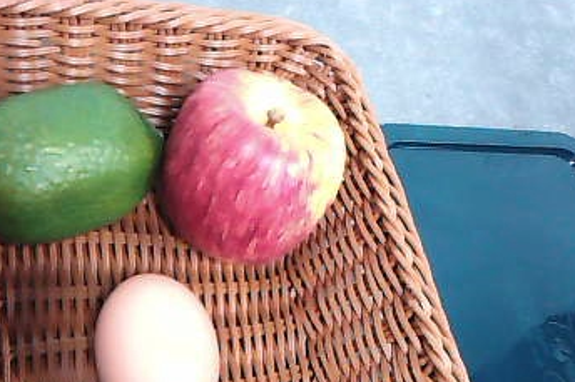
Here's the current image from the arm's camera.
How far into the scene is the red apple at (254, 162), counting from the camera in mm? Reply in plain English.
The depth of the red apple at (254, 162) is 275 millimetres.
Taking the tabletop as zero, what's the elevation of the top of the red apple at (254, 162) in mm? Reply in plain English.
Measured up from the tabletop, the highest point of the red apple at (254, 162) is at 82 millimetres.
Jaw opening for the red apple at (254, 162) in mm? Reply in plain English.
Side to side, the width of the red apple at (254, 162) is about 66 millimetres.
